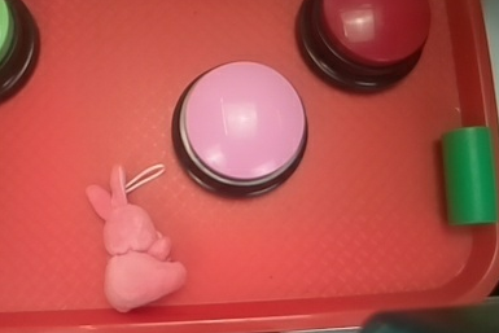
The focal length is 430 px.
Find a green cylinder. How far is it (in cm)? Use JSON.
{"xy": [469, 175], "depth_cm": 27.3}
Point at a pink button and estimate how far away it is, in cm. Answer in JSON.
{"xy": [240, 125], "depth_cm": 25.9}
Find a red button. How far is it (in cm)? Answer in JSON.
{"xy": [366, 18], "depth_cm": 26.2}
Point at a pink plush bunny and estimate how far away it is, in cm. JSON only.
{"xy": [136, 249], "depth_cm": 27.3}
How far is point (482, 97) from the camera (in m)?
0.285
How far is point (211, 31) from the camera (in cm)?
29.3
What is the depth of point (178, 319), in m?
0.274
